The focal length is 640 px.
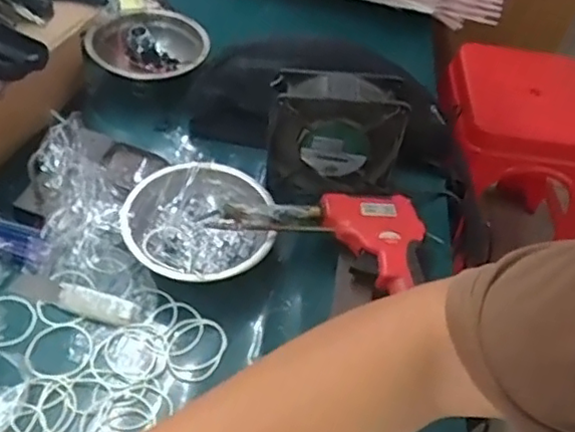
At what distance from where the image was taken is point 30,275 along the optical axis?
524mm

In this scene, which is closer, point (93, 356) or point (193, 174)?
point (93, 356)

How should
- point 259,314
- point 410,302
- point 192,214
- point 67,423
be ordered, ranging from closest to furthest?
point 410,302 < point 67,423 < point 259,314 < point 192,214

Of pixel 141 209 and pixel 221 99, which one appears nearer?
pixel 141 209

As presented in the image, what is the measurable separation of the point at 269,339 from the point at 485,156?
2.503 feet

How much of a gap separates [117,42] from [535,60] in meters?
0.841

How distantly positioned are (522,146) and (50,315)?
88.2cm

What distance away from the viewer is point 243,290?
21.44 inches

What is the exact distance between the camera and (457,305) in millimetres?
339

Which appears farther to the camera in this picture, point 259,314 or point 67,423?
point 259,314

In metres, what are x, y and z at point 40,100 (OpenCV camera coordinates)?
(-0.217, -0.101, 0.566)

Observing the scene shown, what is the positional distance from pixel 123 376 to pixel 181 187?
0.177m

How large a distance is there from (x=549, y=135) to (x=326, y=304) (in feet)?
3.364

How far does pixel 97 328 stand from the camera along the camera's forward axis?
0.507 meters

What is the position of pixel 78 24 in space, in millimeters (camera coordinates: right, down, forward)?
(-197, -181, 607)

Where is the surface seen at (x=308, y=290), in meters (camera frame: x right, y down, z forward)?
(0.018, 0.065, 0.556)

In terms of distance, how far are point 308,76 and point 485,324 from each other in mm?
304

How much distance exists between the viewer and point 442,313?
1.137 feet

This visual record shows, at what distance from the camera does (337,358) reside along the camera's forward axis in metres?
0.344

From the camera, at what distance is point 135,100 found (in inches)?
26.90

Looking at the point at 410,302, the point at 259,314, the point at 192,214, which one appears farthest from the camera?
the point at 192,214

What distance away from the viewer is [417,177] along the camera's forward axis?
0.653 m

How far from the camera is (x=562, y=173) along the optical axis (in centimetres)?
117.0
